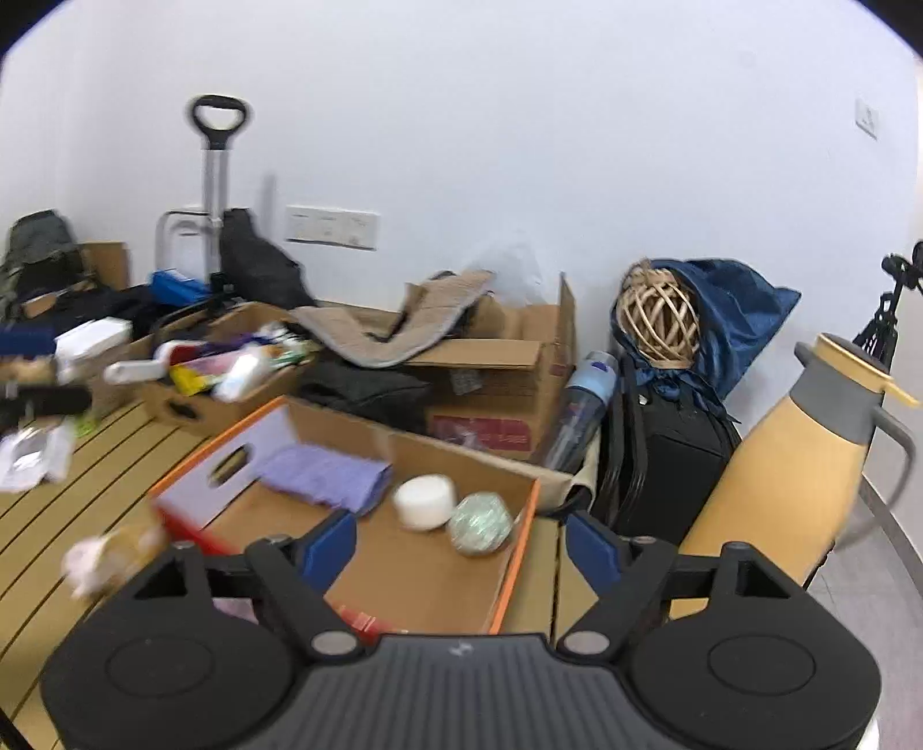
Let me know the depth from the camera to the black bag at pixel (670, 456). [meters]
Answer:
0.630m.
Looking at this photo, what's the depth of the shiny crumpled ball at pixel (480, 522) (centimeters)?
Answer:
39.8cm.
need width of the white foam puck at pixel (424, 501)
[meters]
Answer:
0.064m.
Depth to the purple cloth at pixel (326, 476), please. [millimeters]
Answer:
443mm.
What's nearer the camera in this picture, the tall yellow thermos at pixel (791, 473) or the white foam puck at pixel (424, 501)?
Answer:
The tall yellow thermos.
